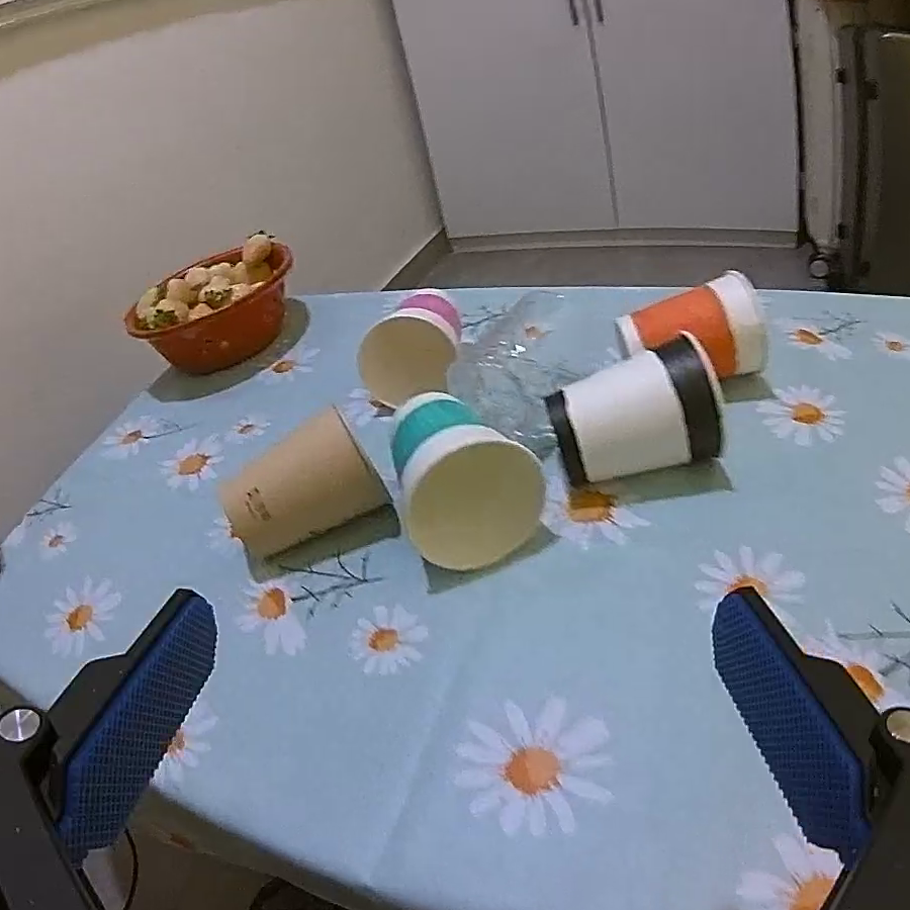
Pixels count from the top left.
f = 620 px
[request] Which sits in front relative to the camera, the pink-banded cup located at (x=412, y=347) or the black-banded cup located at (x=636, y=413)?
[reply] the black-banded cup
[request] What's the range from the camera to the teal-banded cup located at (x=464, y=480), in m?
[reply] 0.297 metres
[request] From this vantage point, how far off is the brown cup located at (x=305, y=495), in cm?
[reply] 33.5 centimetres
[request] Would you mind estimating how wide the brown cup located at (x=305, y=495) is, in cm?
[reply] 5.8 centimetres
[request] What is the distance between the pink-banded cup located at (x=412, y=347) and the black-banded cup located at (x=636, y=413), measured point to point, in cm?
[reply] 17.2 centimetres
